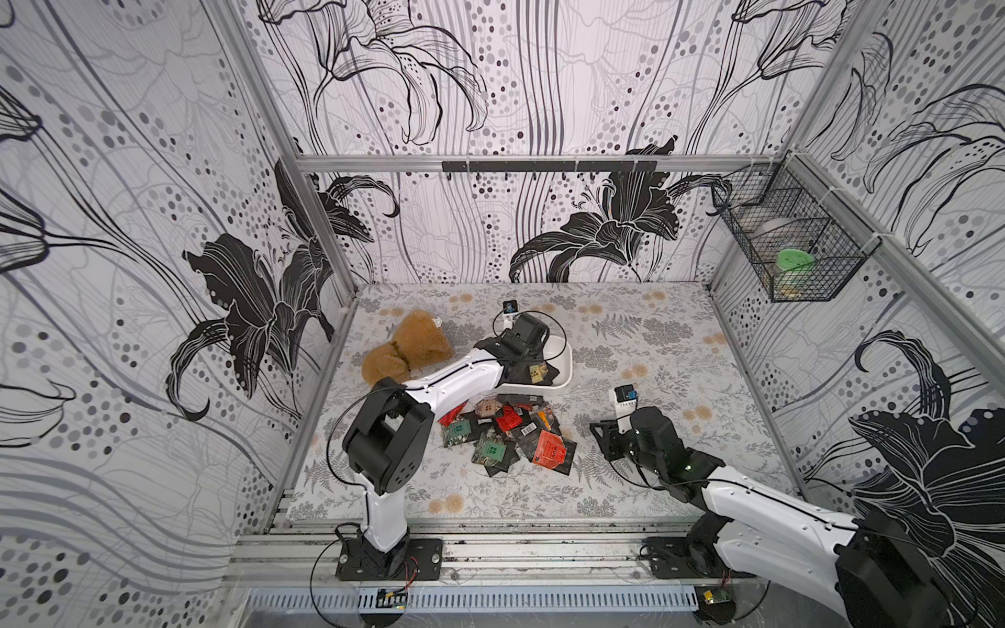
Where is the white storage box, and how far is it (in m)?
(557, 350), 1.077 m
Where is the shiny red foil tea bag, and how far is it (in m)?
(451, 415), 0.931 m
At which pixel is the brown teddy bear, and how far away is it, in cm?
(420, 340), 96.9 cm
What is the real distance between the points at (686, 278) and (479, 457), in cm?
88.4
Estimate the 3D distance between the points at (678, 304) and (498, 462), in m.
0.737
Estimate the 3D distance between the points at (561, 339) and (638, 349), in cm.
24.1
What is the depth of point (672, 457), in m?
0.653
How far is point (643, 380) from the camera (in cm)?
102.1
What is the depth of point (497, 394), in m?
0.986
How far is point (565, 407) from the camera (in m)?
0.971
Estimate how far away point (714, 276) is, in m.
1.233
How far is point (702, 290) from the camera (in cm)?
123.9
